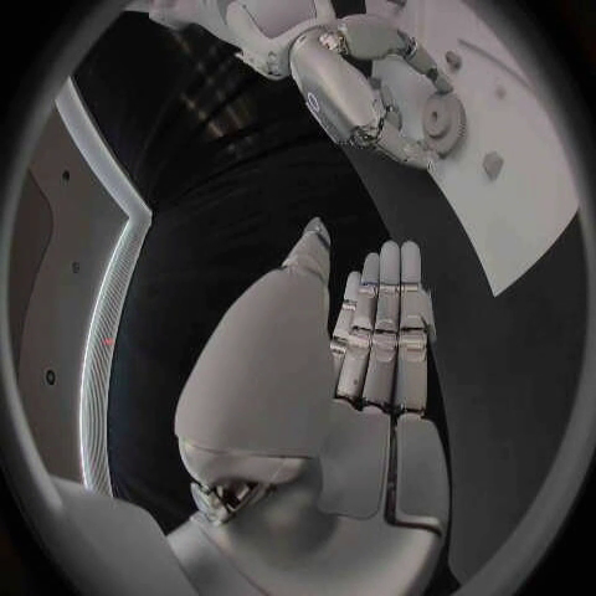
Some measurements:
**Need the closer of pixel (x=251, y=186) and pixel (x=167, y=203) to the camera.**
pixel (x=251, y=186)

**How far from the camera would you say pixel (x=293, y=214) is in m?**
0.978 meters

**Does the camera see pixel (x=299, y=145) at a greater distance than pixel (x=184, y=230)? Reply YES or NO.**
YES

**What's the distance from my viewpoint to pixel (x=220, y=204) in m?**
1.182 meters

